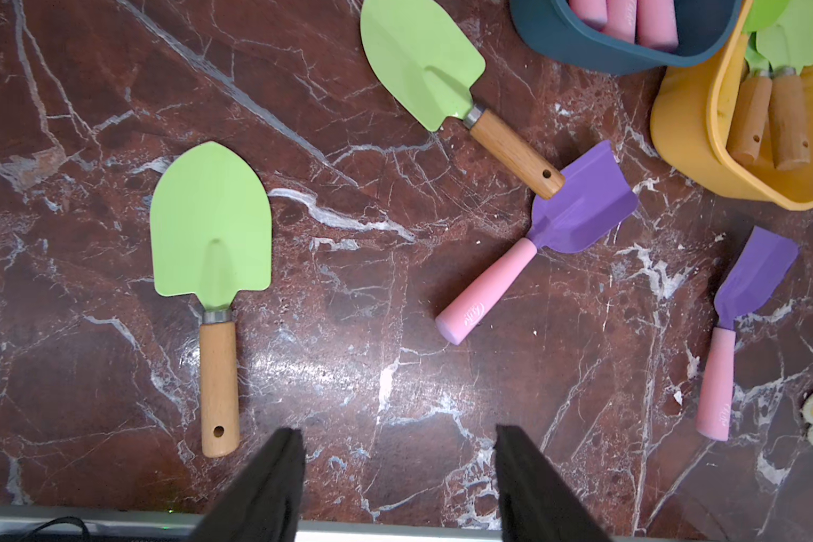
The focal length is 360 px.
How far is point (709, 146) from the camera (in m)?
0.28
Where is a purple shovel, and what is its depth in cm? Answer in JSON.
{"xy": [593, 202], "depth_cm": 31.3}
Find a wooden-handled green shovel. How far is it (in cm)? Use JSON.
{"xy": [209, 205], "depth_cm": 24.3}
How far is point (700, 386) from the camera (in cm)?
38.5
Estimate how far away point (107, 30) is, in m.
0.22
